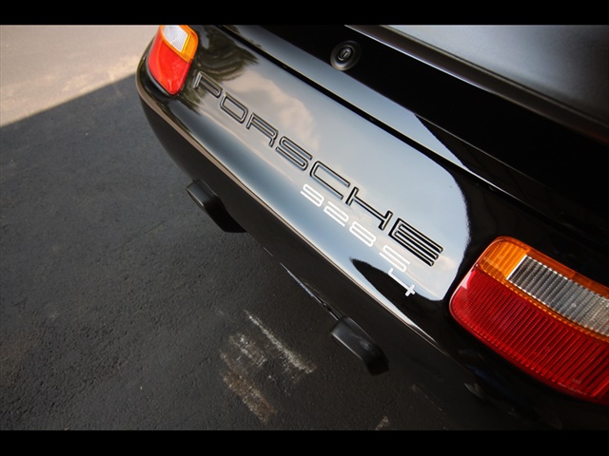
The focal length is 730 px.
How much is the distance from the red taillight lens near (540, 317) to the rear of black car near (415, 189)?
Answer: The segment joining the red taillight lens near (540, 317) and the rear of black car near (415, 189) has a length of 0.30 meters.
